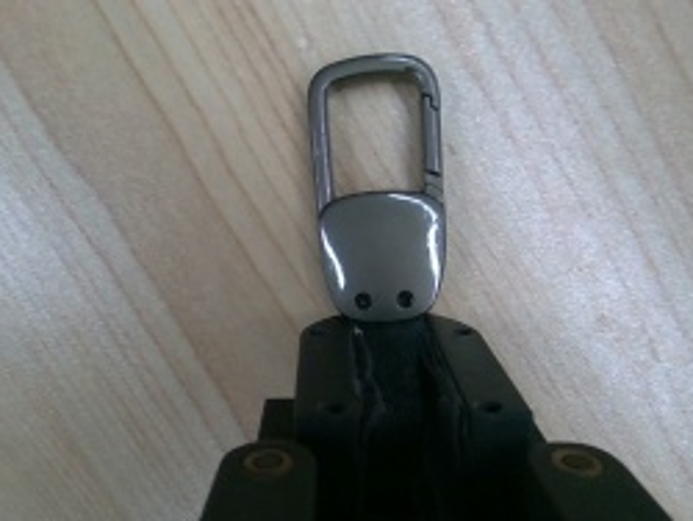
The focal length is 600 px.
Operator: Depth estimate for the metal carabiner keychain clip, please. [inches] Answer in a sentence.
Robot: The depth is 3.3 in.
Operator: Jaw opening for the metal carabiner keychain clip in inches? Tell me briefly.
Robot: Just about 0.8 in.
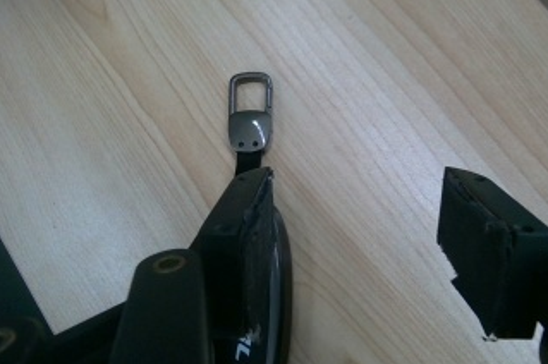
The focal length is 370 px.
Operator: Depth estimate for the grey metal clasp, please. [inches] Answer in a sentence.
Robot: The depth is 6.9 in.
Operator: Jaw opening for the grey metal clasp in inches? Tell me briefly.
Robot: Just about 0.8 in.
